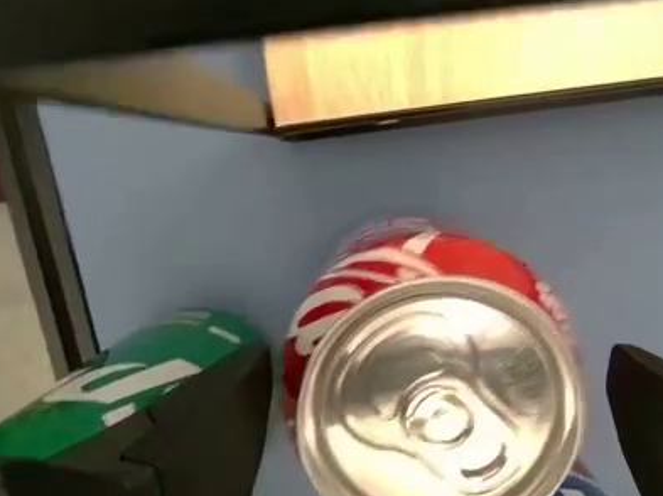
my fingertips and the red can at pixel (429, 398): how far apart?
15 mm from the fingertips.

